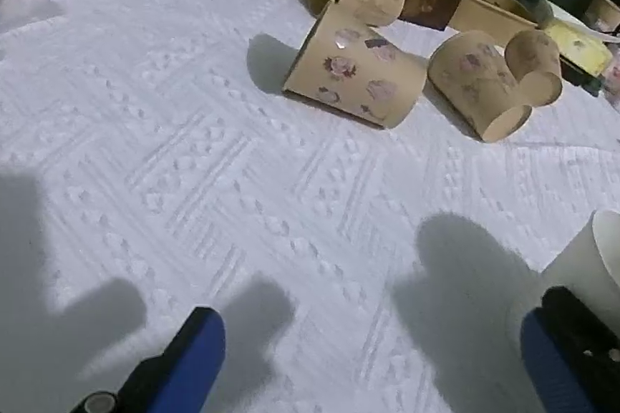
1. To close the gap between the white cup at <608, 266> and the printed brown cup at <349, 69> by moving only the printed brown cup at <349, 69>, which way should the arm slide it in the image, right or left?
right
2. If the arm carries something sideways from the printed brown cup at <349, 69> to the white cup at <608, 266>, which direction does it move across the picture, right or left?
right
